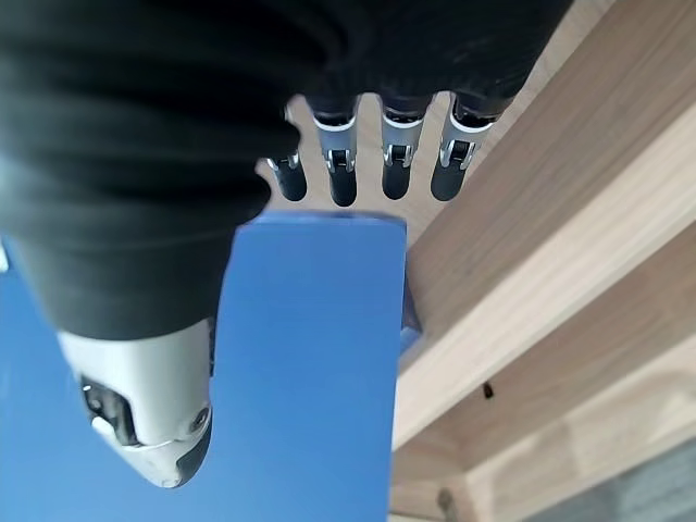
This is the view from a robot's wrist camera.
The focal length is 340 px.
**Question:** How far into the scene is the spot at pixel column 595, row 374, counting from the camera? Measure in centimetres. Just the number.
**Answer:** 57.9

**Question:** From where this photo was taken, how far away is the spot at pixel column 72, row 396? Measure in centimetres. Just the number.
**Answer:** 14.7

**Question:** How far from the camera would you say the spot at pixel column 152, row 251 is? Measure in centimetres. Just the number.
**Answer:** 6.2

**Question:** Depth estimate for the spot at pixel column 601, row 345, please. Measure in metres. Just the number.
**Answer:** 0.588

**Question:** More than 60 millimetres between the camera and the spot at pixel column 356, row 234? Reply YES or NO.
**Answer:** YES

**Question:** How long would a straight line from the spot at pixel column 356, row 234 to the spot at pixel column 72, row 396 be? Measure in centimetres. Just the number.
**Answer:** 14.0

